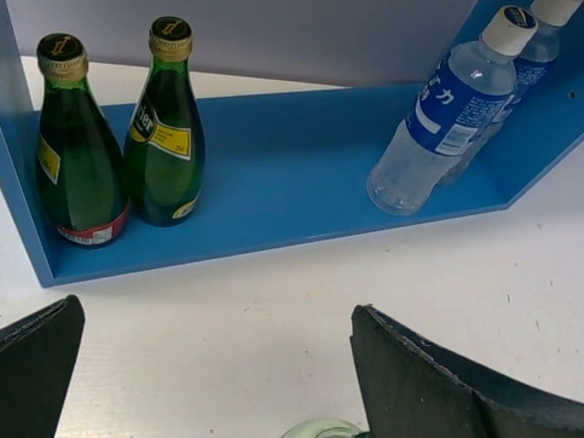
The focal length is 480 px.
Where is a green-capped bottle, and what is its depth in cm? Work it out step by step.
Position in the image: (165, 148)
Edge pixels: (131, 121), (200, 121)
Size in the image = 200 - 131 = 69 px
True size: about 5.3 cm
Distance = focal length * true size / size in the image = 480 * 5.3 / 69 = 36.9 cm
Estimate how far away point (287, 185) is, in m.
0.498
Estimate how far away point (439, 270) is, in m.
0.485
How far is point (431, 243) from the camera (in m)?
0.501
